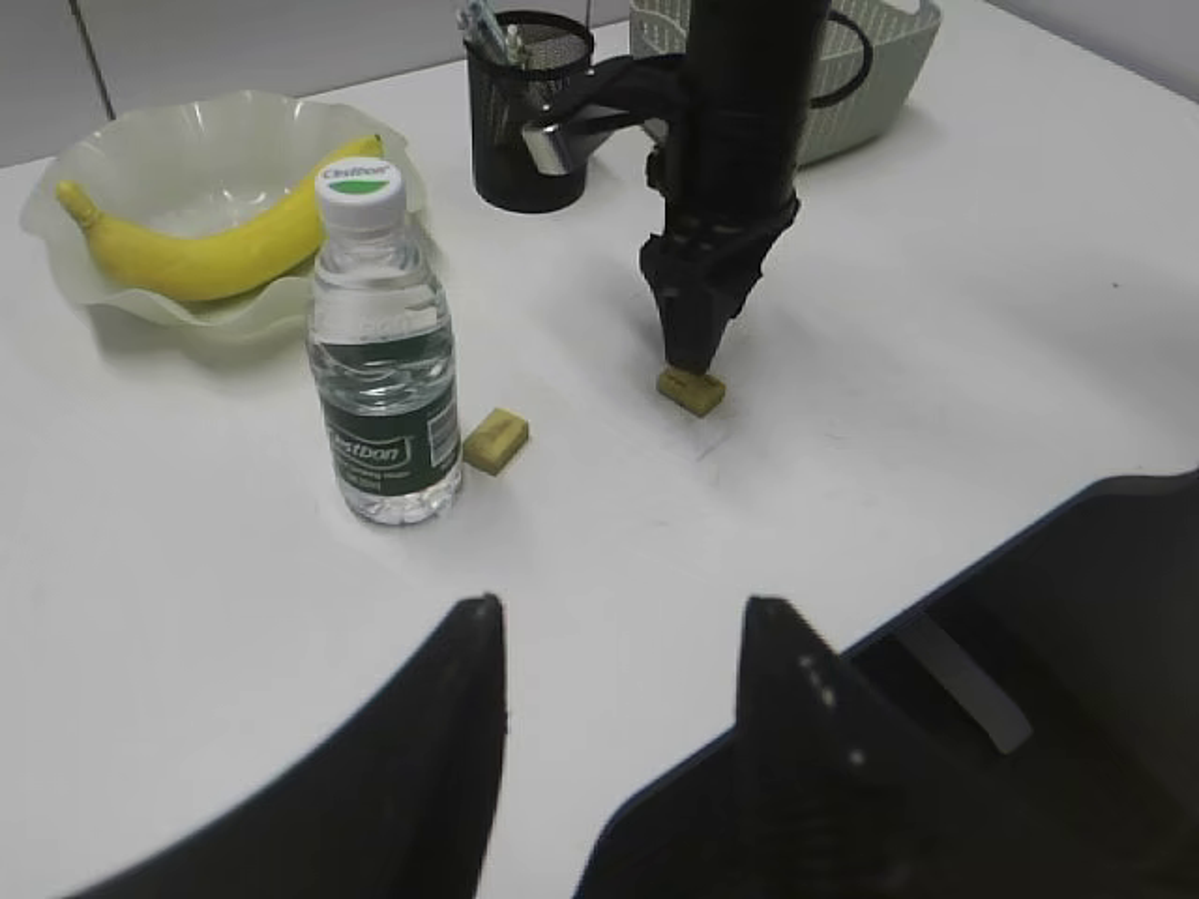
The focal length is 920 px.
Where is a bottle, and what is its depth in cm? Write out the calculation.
Pixel: (383, 356)
Opposite edges: (307, 348), (452, 333)
Span in pixels = √((452 - 307)² + (348 - 333)²) = 146 px
Real span ≈ 5.7 cm
Distance from the camera = focal length · real span / span in pixels = 920 · 5.7 / 146 = 35.9 cm
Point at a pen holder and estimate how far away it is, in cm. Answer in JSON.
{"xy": [497, 158], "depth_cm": 59.4}
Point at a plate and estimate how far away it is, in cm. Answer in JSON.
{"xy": [141, 308], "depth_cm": 48.0}
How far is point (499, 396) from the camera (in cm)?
49.5
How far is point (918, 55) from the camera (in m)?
0.64
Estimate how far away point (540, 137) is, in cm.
40.0
